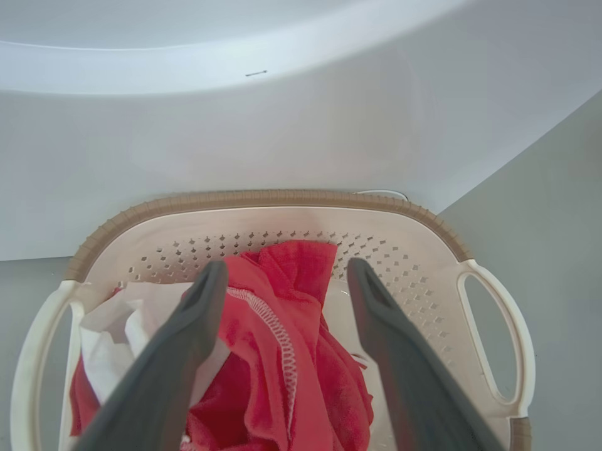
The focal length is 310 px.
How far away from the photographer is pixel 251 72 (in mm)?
165

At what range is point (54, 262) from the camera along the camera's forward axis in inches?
12.00

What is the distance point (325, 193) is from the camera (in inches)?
10.54

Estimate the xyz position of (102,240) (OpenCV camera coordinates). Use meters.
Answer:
(-0.139, 0.010, 0.207)

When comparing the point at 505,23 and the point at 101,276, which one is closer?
the point at 505,23

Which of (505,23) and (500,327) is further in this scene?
(500,327)

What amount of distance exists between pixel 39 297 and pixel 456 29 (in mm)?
402

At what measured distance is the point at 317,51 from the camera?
0.162 meters

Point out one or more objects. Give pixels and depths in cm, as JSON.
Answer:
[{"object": "white garment", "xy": [117, 332], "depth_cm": 18.3}, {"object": "red jersey", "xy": [286, 351], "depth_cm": 17.5}]

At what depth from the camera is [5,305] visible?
276mm

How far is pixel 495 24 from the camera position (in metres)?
0.145

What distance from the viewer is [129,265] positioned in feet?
0.762

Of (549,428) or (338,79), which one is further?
(549,428)

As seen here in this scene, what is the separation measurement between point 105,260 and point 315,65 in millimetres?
191

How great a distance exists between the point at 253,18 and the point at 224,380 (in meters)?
0.198

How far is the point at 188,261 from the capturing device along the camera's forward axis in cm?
27.5

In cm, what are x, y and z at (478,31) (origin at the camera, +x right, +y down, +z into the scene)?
(8.4, -9.2, 14.8)

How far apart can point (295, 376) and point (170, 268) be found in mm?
156
